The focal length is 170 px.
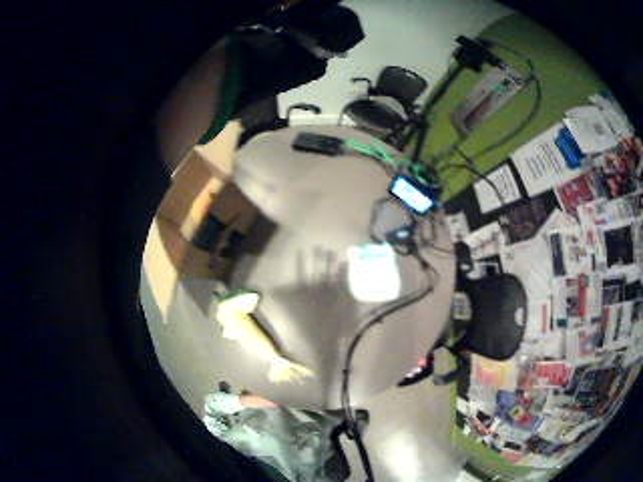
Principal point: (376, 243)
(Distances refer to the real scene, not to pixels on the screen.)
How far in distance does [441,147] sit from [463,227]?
71.5cm

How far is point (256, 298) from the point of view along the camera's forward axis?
0.960ft

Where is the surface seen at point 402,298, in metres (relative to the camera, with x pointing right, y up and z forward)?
(0.066, -0.141, 0.403)

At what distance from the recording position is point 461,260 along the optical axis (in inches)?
28.24

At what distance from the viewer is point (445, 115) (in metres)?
1.012

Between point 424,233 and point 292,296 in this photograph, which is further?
point 424,233

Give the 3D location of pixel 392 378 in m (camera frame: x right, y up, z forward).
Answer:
(0.042, -0.358, 0.336)

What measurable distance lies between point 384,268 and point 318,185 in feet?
0.941

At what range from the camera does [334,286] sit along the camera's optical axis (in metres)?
0.360

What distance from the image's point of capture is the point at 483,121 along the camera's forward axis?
0.717 metres

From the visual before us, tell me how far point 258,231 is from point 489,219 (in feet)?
3.356

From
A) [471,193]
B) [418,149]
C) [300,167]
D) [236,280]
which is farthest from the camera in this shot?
[471,193]

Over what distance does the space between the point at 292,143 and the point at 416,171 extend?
1.192 feet

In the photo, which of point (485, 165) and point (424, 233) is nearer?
point (424, 233)

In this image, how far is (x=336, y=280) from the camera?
0.365 m

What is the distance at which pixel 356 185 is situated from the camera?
441mm

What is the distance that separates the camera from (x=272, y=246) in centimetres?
33.8

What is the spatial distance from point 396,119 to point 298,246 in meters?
1.223

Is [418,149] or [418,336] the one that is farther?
[418,149]

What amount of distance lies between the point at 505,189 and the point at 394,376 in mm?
928

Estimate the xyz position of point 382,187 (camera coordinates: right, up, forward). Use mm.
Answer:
(17, 162, 465)

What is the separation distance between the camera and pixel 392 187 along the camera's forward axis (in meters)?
0.434

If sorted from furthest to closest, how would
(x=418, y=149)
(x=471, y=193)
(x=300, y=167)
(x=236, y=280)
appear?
(x=471, y=193) → (x=418, y=149) → (x=300, y=167) → (x=236, y=280)
